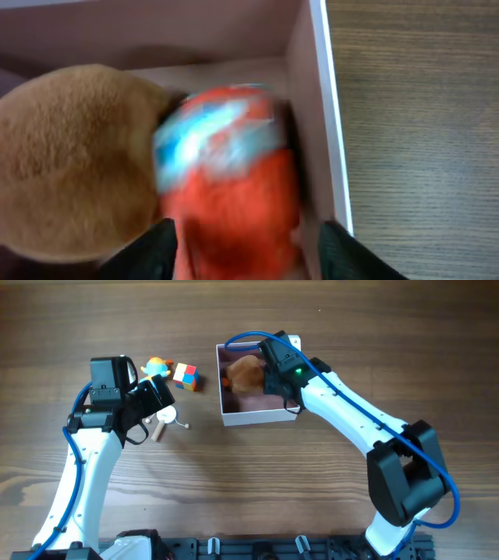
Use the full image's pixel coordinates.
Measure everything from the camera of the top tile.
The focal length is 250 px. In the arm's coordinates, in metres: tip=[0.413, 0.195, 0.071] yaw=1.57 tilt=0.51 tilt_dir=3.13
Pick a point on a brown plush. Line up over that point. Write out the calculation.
Brown plush: at (71, 163)
Where the gripper would land: (247, 225)
Gap right in the image ≈ -0.073 m
Gap up in the image ≈ 0.025 m
Image right, in the arm's axes = (cos(yaw), sin(yaw)) = (cos(1.57), sin(1.57)) = (0.001, 1.000)
Image up, in the arm's axes = (-sin(yaw), cos(yaw)) = (-1.000, 0.001)
Move = gap right · image right + gap up · image up = -0.073 · (0.001, 1.000) + 0.025 · (-1.000, 0.001) = (-0.025, -0.073) m
Target = tip + move = (0.413, 0.195) + (-0.025, -0.073) = (0.388, 0.122) m
Distance to move = √((-0.025)² + (-0.073)²) = 0.077 m
Lined up before the move (within 0.02 m)? 0.077 ≥ 0.02, so no
